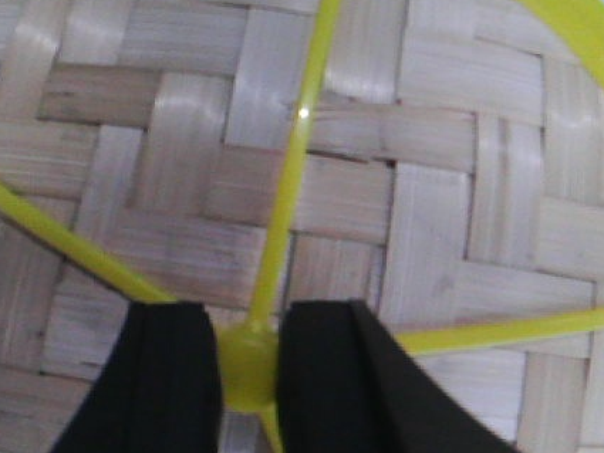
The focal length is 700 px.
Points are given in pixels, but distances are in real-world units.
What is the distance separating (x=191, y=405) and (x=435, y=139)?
8.2 centimetres

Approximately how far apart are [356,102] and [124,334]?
7.2cm

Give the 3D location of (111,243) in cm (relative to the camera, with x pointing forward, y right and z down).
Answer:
(13.7, -3.8, 0.3)

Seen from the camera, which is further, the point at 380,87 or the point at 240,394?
the point at 380,87

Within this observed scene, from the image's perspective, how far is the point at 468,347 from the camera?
0.144 m

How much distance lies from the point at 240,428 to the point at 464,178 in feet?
0.219

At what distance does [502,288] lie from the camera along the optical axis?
0.147 m

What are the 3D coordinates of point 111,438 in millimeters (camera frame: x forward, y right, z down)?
(83, -22, 25)

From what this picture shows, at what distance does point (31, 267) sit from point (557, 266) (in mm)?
106

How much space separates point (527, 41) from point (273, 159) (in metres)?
0.066

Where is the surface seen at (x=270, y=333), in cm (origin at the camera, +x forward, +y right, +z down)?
(12.5, -0.6, 1.9)

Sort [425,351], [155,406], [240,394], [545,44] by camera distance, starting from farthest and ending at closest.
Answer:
[545,44] > [425,351] > [240,394] > [155,406]

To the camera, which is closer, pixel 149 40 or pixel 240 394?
pixel 240 394

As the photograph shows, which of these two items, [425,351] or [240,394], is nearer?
[240,394]

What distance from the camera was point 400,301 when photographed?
0.142m

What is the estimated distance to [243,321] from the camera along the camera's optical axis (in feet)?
0.447

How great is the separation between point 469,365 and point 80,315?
76 millimetres

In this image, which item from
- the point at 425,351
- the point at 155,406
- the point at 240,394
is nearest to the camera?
the point at 155,406

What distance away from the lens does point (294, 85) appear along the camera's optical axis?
145 millimetres

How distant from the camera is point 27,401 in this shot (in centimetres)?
13.2

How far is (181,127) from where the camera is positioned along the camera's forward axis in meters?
0.141

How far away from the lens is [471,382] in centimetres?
14.3

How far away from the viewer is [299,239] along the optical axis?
140mm
